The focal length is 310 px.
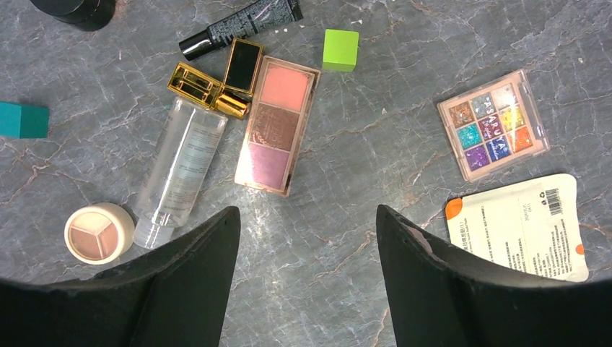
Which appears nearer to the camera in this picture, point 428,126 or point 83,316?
point 83,316

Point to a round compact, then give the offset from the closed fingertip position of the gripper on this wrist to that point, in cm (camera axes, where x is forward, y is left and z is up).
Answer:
(99,231), offset (10.5, 17.2, -2.8)

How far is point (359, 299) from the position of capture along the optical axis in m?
0.28

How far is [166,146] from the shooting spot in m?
0.22

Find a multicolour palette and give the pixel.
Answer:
(493, 124)

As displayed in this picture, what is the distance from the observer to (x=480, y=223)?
0.27 m

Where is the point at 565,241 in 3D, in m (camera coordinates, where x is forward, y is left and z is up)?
(0.272, -0.224, -0.059)

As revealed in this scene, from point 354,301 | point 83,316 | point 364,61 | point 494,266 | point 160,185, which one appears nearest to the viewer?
point 83,316

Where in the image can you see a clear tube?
(181, 170)

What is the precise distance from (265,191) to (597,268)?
0.996ft

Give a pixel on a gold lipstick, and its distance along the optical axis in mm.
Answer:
[208, 88], 236 mm

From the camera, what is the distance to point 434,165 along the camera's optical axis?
0.870 feet

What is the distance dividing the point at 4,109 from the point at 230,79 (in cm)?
16.9

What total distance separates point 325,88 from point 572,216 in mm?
243

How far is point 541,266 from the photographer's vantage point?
10.71 inches

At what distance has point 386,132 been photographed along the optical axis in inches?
10.30

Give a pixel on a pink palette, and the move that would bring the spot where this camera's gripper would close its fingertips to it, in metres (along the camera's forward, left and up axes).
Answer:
(278, 126), offset (0.102, 0.024, 0.057)

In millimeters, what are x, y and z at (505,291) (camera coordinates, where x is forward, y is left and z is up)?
(51, -32, -19)

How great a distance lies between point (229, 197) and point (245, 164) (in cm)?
3.4

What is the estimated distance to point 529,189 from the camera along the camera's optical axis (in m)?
0.27

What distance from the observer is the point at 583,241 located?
274 mm

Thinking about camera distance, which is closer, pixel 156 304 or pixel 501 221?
pixel 156 304
